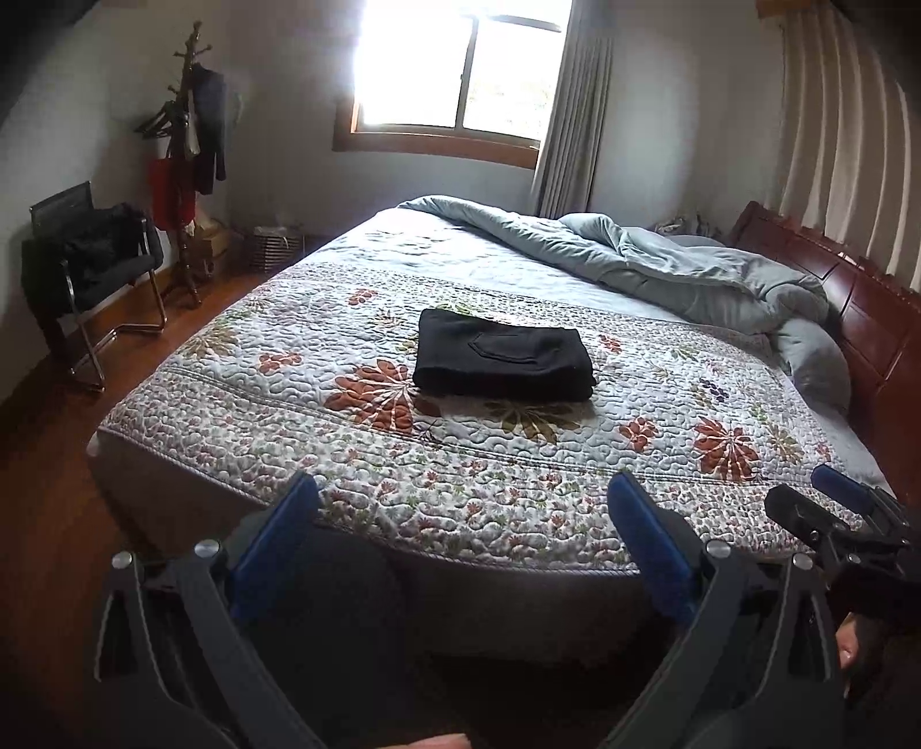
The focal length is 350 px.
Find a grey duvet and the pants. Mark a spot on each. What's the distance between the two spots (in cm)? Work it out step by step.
Grey duvet: at (691, 271), depth ≈ 100.6 cm
Pants: at (504, 363), depth ≈ 55.5 cm
Difference across the image ≈ 81.0 cm
Depth difference = 100.6 - 55.5 = 45.1 cm
Distance = sqrt(difference across the image^2 + depth difference^2) = sqrt(81.0^2 + 45.1^2) = 92.7 cm
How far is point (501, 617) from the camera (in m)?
0.37
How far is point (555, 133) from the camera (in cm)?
169.8
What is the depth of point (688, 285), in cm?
100.8
